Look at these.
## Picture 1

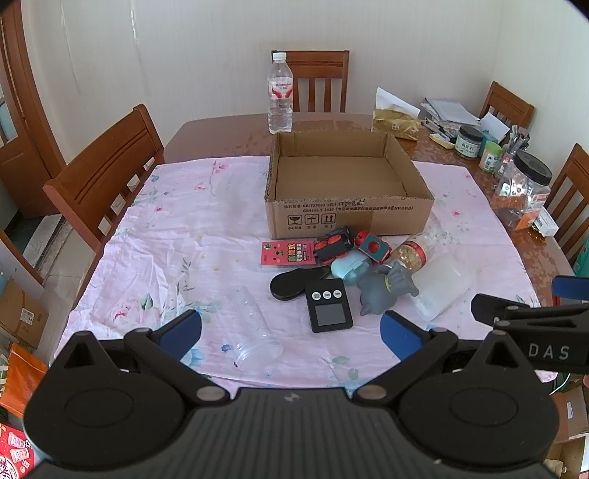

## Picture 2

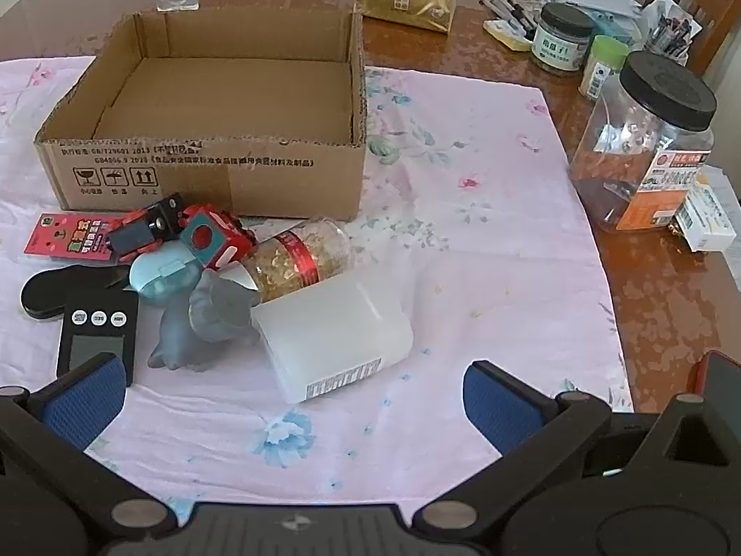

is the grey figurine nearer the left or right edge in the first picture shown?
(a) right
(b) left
(a) right
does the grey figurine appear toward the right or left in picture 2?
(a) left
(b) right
(a) left
